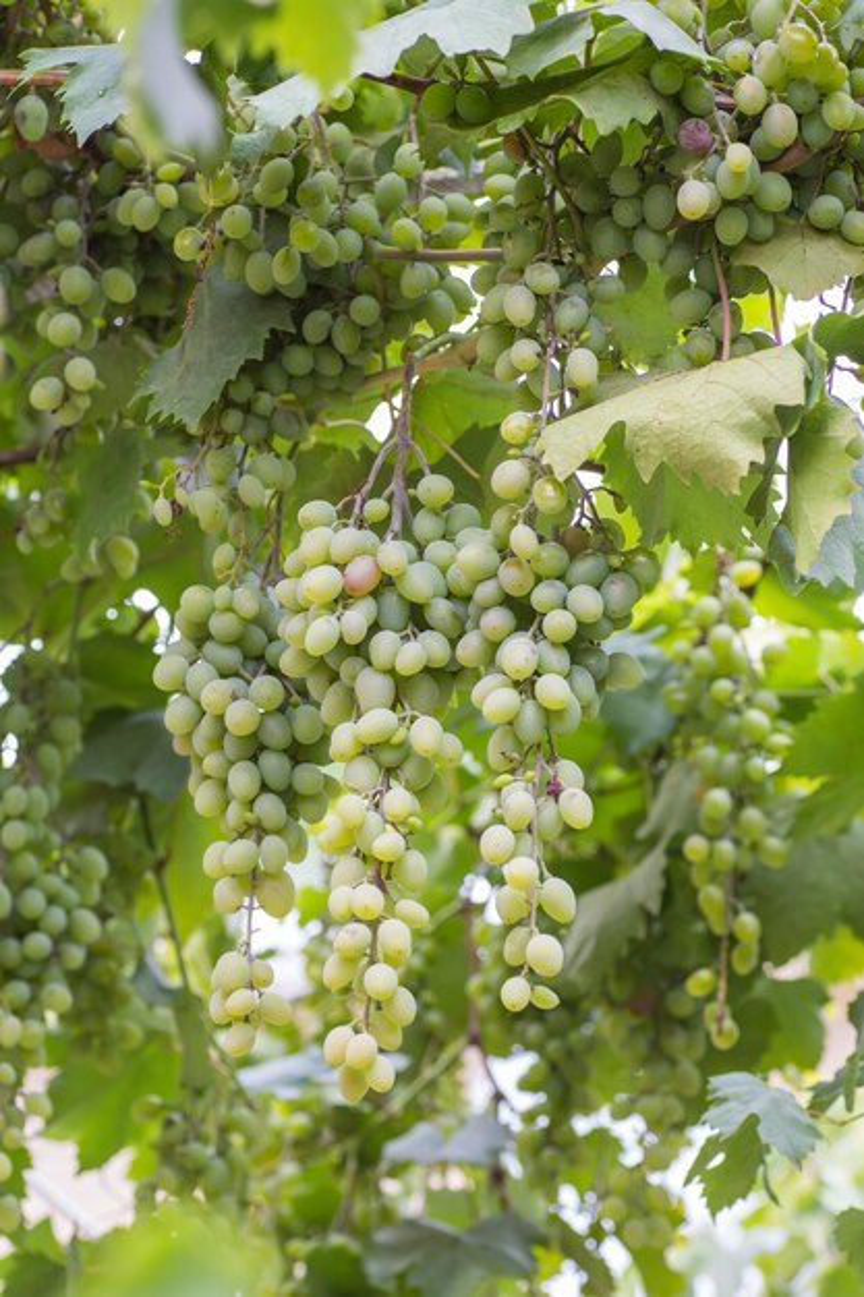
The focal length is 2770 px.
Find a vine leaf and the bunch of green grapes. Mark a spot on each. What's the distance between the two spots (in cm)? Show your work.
Vine leaf: pixel (688, 419), depth ≈ 110.6 cm
Bunch of green grapes: pixel (376, 730), depth ≈ 108.4 cm
Gap across the image ≈ 17.5 cm
Depth gap = 110.6 − 108.4 = 2.2 cm
Straight-line distance = √(gap across the image² + depth gap²) = √(17.5² + 2.2²) = 17.6 cm
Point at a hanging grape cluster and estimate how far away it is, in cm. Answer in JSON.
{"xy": [728, 780], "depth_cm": 162.2}
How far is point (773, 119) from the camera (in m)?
1.143
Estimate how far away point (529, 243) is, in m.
1.188
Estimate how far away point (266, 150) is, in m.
1.235
